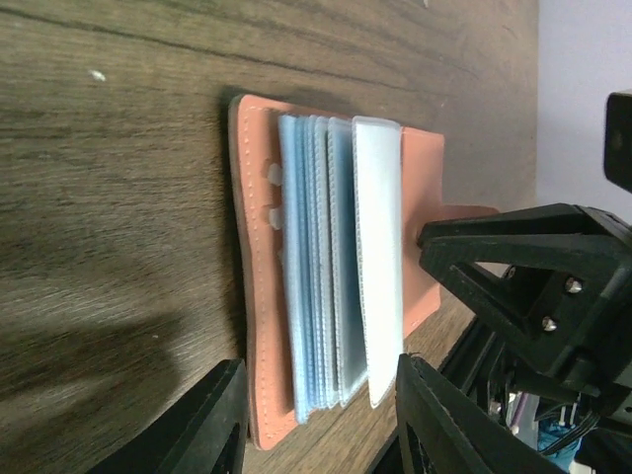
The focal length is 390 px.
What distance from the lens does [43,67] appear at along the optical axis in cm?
7.2

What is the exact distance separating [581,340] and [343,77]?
0.149 metres

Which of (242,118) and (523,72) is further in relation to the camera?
(523,72)

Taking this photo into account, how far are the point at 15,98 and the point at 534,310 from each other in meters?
0.200

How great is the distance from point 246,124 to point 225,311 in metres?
0.052

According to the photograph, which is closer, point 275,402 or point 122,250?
point 122,250

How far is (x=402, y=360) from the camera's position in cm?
9.1

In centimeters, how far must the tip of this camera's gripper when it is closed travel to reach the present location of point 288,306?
2.7

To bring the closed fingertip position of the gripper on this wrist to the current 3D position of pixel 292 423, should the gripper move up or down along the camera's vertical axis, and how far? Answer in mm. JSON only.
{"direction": "down", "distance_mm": 25}

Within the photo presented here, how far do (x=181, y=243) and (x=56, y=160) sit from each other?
0.106ft

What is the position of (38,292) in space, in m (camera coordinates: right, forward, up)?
(-0.053, 0.072, -0.010)

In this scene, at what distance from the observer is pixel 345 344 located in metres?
0.124

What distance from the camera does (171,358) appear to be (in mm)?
96

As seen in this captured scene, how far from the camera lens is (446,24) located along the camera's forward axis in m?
0.244

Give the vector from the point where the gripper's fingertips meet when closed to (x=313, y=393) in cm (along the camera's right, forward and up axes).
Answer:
(-0.3, 2.7, -1.4)

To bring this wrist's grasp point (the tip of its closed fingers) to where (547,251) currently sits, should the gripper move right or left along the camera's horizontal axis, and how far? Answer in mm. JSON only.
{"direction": "right", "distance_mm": 95}

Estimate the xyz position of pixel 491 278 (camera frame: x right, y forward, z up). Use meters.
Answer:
(0.088, 0.199, -0.020)

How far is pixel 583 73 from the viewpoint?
562 millimetres

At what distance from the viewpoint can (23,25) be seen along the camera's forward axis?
0.225ft

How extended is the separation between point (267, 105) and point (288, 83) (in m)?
0.021

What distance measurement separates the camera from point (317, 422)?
0.149m

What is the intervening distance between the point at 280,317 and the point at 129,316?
0.144 feet

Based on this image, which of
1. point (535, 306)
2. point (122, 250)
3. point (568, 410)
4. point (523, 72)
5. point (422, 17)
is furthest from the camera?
point (568, 410)

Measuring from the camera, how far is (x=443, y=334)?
26.6cm

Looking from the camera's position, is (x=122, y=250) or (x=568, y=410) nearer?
(x=122, y=250)

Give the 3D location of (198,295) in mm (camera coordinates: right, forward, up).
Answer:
(-32, 102, -15)

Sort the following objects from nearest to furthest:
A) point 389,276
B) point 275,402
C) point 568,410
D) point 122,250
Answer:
point 122,250, point 275,402, point 389,276, point 568,410
